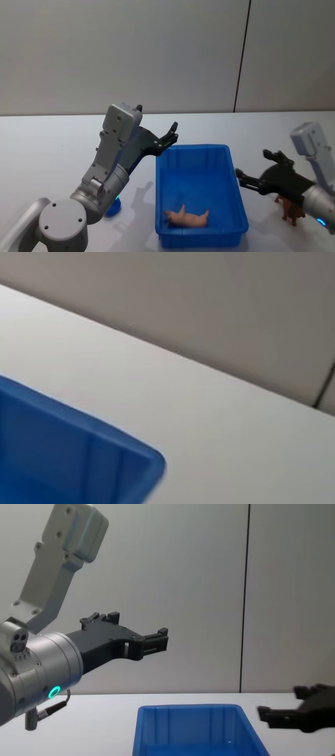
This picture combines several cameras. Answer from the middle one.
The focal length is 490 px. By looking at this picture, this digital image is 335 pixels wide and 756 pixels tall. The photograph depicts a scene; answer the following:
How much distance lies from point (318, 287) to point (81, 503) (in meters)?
0.27

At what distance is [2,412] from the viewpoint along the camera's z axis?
31.3 cm

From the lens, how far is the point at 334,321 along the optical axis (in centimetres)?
44.3

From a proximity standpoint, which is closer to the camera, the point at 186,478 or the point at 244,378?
the point at 186,478

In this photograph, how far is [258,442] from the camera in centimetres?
41.6

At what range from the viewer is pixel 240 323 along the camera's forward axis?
1.565ft

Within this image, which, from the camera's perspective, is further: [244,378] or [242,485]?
[244,378]

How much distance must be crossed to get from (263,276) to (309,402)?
12.7 centimetres

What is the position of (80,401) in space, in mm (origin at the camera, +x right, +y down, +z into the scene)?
(-76, 20, 419)

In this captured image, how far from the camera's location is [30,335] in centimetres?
48.4

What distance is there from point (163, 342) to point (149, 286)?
5.9cm

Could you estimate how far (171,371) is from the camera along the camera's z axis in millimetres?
472

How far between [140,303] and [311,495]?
252 mm

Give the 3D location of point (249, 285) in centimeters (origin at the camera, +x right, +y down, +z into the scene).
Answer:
(7.2, -8.1, 45.7)

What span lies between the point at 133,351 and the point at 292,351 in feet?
0.48

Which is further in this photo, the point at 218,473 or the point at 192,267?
the point at 192,267

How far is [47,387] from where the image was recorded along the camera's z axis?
42.6 centimetres

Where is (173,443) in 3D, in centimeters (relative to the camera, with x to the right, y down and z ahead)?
(0.4, 5.3, 39.5)

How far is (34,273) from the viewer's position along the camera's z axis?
1.786ft

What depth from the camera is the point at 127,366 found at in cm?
46.7

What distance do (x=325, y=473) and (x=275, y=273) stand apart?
6.87 inches
